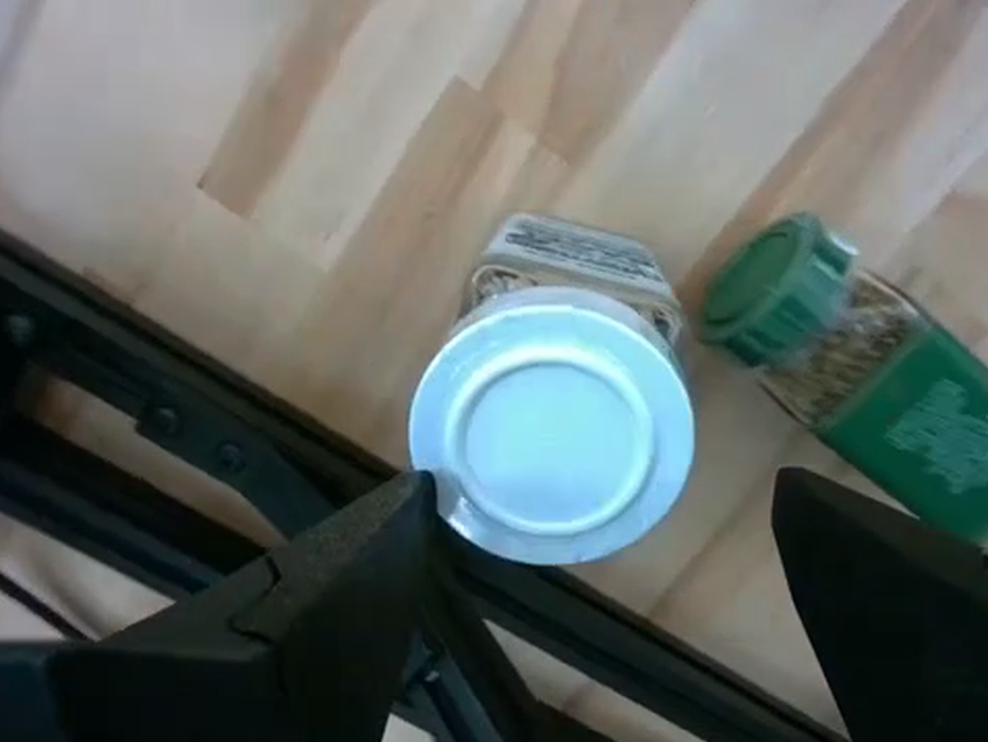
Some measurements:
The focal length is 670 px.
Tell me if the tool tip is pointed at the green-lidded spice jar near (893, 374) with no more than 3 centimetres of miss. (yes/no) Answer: No
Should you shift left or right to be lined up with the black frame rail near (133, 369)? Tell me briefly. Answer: Left, I think.
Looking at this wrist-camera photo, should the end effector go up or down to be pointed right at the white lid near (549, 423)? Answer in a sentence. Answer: The answer is up.
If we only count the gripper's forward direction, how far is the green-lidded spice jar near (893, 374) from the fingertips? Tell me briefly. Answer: Estimated 6.6 centimetres.
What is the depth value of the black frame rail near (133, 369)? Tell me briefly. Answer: 19.0 centimetres from the camera.
